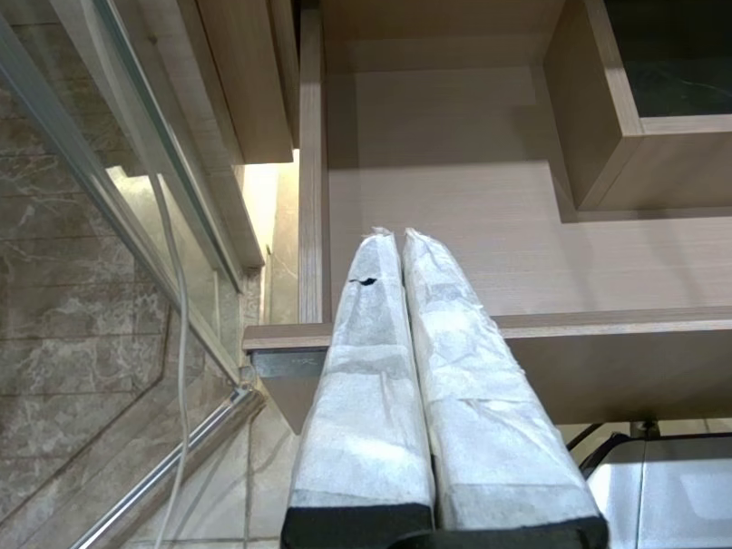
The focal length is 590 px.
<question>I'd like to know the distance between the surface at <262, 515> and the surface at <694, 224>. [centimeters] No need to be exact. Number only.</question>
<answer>54</answer>
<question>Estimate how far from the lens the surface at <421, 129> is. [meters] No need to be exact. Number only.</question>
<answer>0.61</answer>
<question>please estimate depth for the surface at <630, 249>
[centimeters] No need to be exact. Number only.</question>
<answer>55</answer>
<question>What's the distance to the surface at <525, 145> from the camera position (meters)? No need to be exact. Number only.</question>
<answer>0.60</answer>
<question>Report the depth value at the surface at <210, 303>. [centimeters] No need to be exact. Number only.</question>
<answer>60</answer>
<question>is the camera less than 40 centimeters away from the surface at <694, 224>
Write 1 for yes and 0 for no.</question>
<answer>0</answer>
